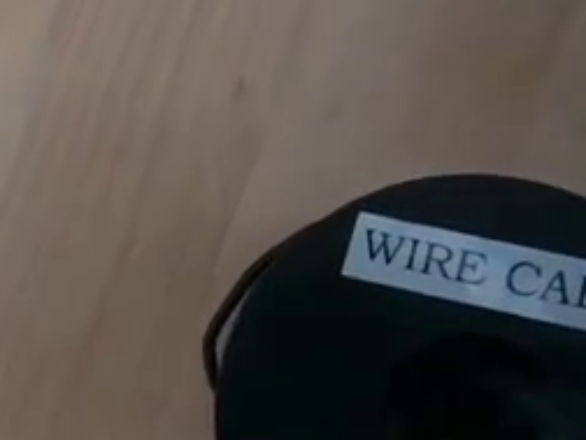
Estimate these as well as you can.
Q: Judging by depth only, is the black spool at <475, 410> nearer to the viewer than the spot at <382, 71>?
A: yes
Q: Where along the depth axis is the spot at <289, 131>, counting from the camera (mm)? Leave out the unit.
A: 141
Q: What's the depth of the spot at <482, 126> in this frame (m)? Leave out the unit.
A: 0.143
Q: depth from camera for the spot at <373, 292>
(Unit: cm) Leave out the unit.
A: 10.6
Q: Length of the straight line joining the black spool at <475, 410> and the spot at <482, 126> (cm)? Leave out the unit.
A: 5.8
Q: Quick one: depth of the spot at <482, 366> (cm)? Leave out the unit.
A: 10.6
